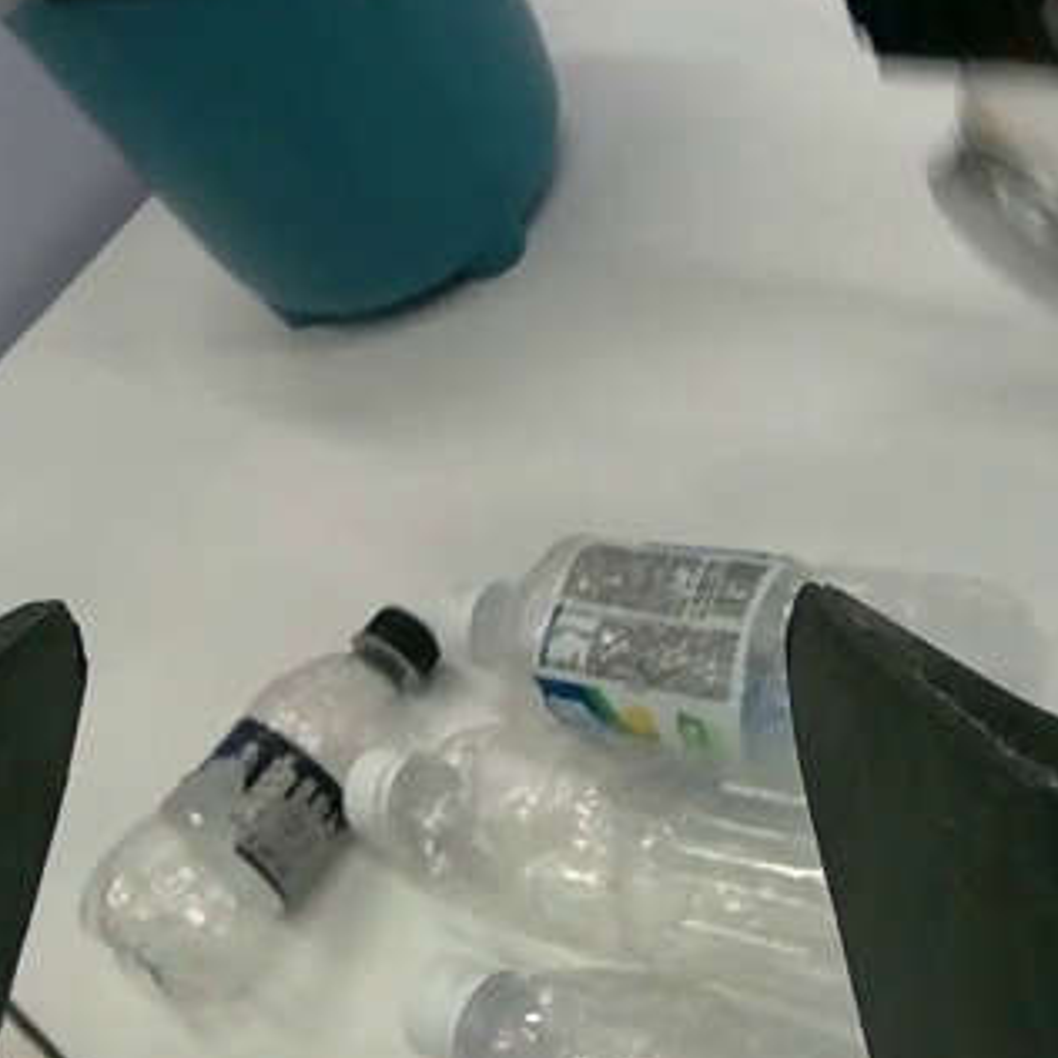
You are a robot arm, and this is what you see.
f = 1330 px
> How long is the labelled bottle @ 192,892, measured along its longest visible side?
About 15.2 cm
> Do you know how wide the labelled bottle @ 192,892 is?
About 5.3 cm
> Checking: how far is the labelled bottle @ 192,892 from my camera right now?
About 43.3 cm
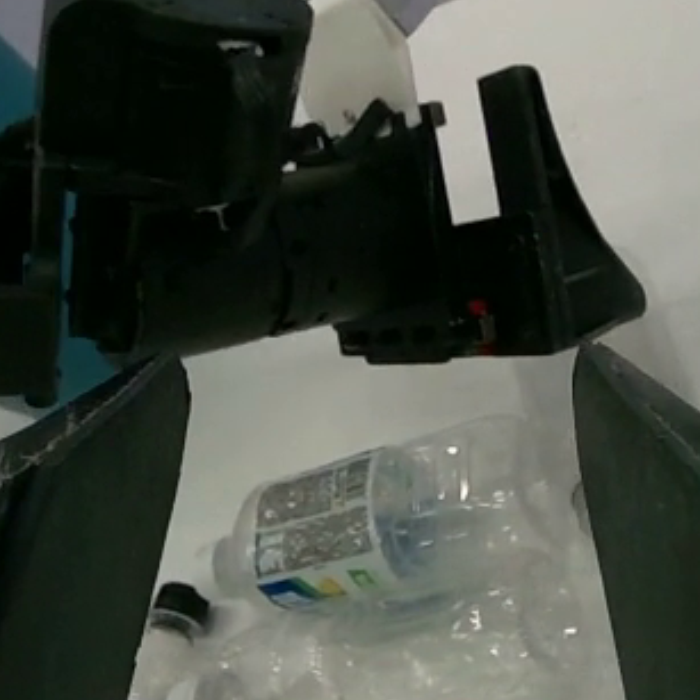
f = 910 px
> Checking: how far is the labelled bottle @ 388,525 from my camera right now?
About 40.1 cm
